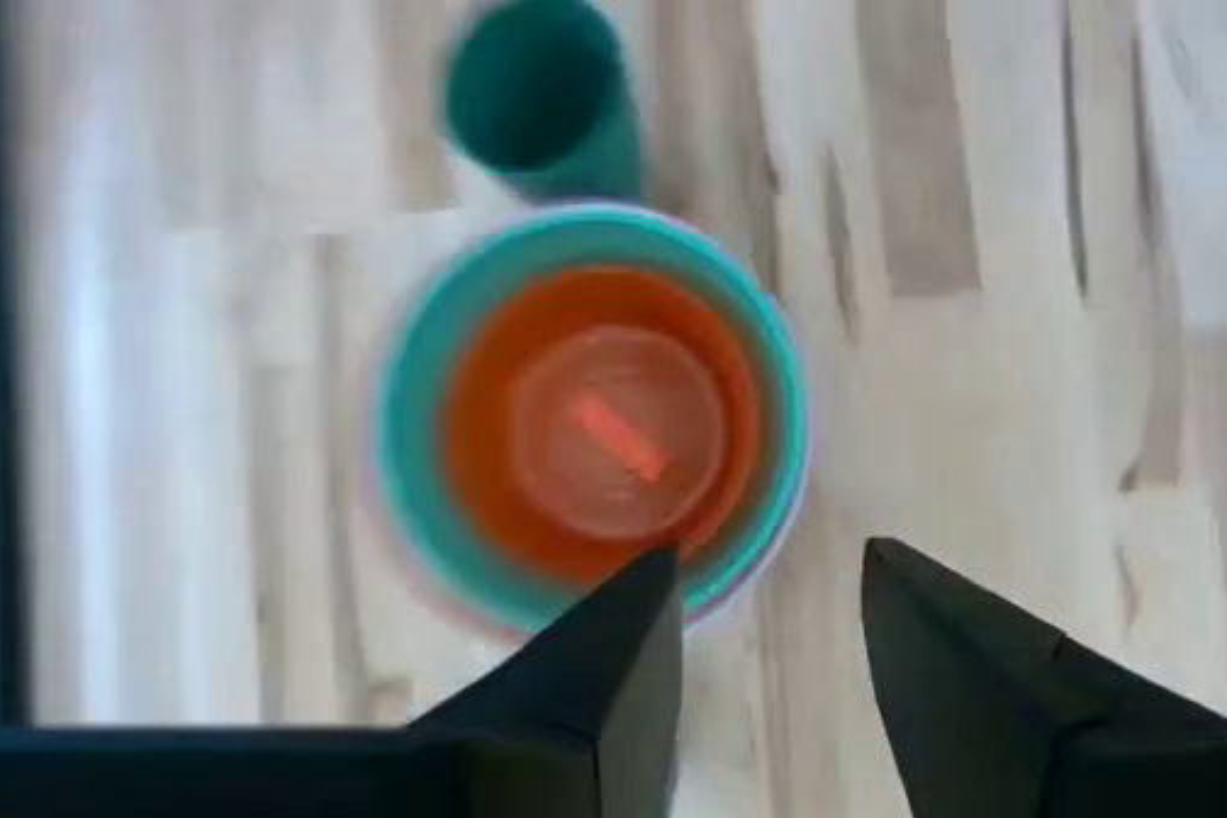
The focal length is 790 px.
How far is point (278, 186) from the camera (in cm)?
43.5
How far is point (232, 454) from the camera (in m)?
0.42
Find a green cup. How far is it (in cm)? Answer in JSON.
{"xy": [541, 105], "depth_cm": 37.0}
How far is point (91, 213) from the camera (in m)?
0.45
